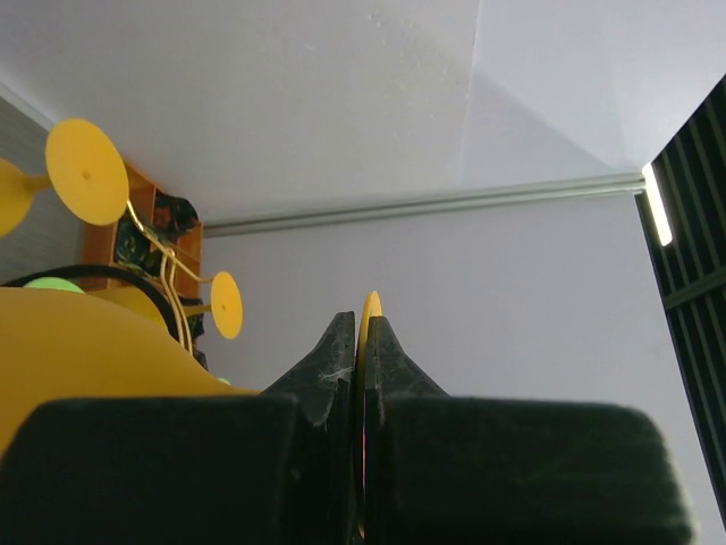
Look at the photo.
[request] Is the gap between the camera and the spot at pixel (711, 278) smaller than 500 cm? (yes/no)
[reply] yes
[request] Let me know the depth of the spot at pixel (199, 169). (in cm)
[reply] 76.4
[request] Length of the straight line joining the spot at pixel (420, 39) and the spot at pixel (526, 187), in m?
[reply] 0.448
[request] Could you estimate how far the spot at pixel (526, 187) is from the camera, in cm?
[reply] 87.9
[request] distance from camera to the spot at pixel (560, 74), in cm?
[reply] 59.7
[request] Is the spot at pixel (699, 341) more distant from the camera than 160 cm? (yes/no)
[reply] yes
